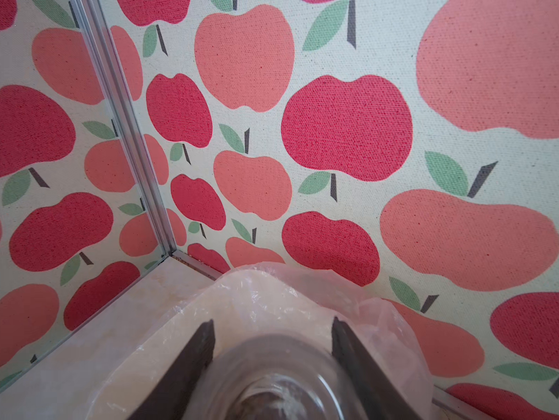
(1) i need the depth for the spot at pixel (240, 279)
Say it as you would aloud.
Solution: twenty-eight centimetres
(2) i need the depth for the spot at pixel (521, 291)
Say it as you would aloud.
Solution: thirty-three centimetres
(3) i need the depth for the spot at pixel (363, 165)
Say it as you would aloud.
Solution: thirty-five centimetres
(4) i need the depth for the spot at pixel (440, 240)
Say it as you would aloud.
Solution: thirty-five centimetres
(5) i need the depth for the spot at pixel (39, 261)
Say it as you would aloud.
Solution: forty-seven centimetres
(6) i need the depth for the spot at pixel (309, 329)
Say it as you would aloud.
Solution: twenty-five centimetres
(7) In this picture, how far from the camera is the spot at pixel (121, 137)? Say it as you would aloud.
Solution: fifty-five centimetres
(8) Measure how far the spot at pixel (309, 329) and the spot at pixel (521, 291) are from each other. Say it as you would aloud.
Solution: thirty centimetres
